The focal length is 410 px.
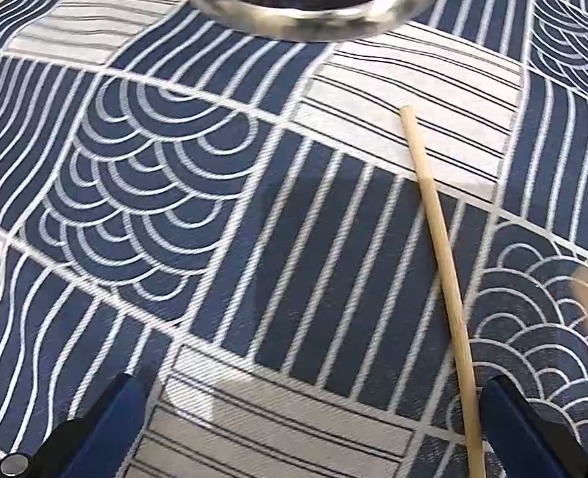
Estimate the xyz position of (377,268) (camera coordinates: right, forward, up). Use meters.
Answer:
(0.025, 0.120, -0.009)

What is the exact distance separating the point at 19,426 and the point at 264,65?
0.516ft

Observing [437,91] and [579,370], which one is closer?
[579,370]

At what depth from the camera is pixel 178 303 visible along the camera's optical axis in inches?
4.70

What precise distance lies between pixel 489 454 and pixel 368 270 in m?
0.07

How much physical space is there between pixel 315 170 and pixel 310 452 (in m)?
0.09

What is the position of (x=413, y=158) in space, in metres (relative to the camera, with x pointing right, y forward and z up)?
(0.039, 0.130, 0.027)

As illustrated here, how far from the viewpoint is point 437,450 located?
0.10m

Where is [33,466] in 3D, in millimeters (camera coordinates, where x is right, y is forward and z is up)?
(-55, 62, -46)

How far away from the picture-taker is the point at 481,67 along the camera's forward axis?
143 millimetres

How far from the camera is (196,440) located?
107 mm

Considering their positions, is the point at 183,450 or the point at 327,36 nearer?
the point at 183,450

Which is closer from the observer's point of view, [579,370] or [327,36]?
[579,370]

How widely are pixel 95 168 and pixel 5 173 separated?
1.82 inches

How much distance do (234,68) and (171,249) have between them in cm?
7.1

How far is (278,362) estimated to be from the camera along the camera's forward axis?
113 mm

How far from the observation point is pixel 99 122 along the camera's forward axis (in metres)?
0.14

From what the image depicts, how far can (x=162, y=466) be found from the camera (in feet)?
0.34

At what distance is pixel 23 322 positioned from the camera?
0.390 ft

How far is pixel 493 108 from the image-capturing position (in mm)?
137

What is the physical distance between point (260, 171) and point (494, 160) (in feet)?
0.27
